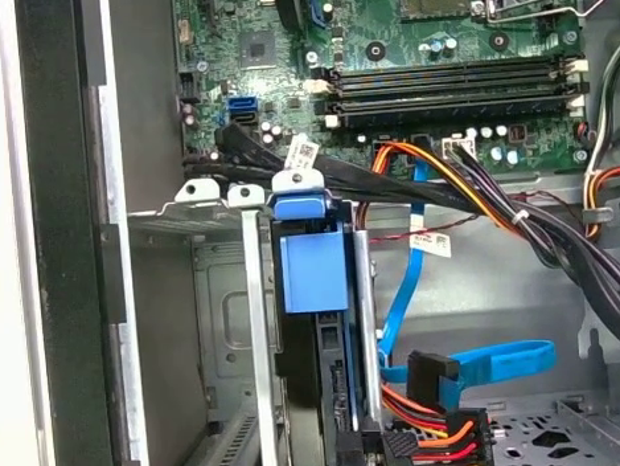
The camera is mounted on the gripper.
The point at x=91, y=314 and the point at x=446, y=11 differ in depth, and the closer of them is the point at x=91, y=314.
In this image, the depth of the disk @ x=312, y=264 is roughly 7.0 inches.
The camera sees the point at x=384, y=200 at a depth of 10.3 inches.
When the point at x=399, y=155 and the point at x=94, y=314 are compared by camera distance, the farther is the point at x=399, y=155.
